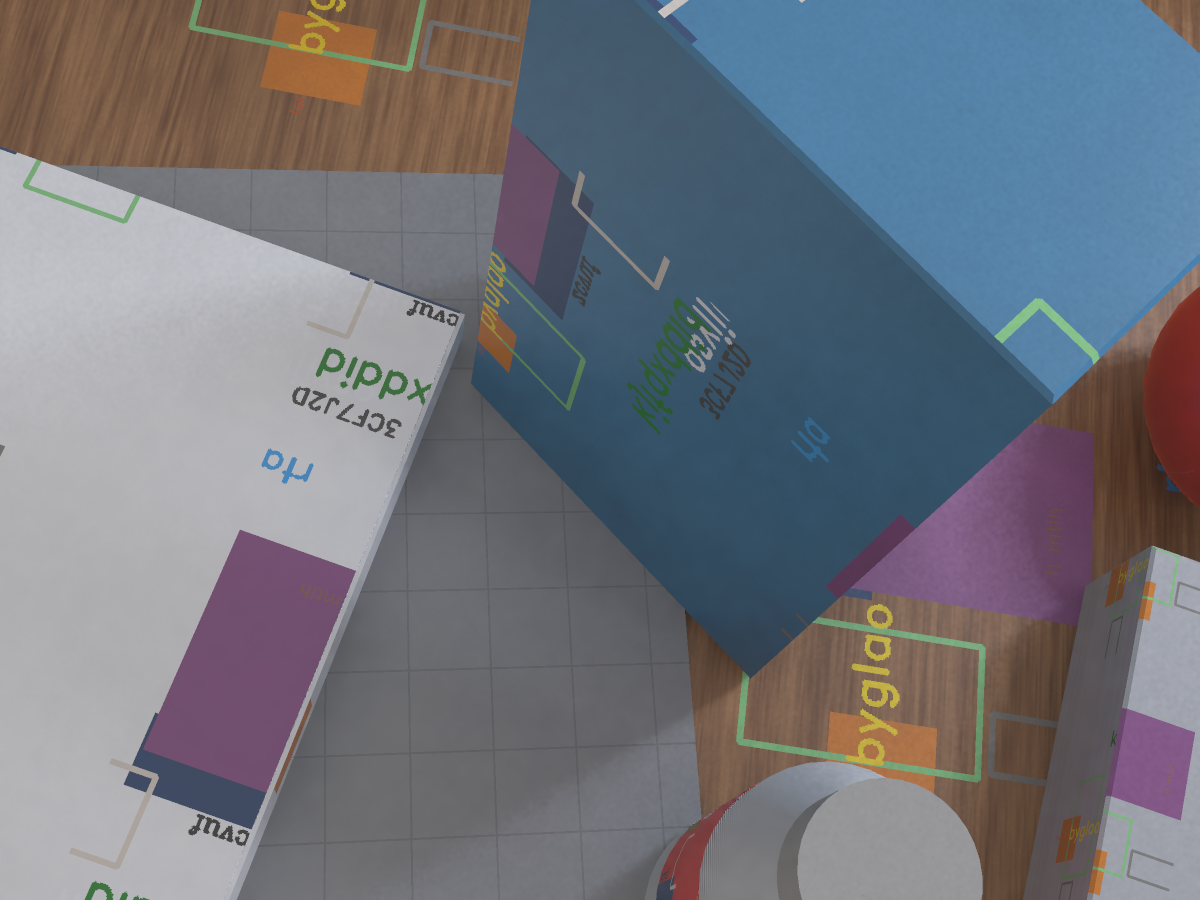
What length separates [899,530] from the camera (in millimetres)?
248

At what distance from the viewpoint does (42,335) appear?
33.9 cm

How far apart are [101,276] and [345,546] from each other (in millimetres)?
85

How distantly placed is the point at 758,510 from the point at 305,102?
0.178 metres

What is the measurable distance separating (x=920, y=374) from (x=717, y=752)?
0.155 metres

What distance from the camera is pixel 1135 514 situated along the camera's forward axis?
1.250 ft

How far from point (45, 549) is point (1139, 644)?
23.5 cm

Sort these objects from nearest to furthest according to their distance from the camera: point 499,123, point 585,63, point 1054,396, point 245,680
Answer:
point 1054,396
point 585,63
point 245,680
point 499,123

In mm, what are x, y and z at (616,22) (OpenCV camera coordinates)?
(2, -60, 214)

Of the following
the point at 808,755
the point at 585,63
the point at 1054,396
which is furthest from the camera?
the point at 808,755

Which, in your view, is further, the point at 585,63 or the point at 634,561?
the point at 634,561

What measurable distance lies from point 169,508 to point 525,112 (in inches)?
5.16

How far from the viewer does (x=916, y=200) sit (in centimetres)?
20.1

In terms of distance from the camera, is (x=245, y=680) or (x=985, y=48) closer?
(x=985, y=48)

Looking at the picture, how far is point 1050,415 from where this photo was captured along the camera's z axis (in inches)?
15.25

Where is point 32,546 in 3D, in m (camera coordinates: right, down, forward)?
(-0.120, 0.020, 0.323)

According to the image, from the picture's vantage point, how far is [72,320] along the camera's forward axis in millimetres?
342

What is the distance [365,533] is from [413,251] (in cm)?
7.9

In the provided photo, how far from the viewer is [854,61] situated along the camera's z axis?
0.208 meters

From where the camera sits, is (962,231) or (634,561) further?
(634,561)

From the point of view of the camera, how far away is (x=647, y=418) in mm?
297

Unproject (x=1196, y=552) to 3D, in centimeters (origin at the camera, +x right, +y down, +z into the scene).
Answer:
(14.9, 2.6, 38.0)

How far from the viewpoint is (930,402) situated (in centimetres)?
21.6
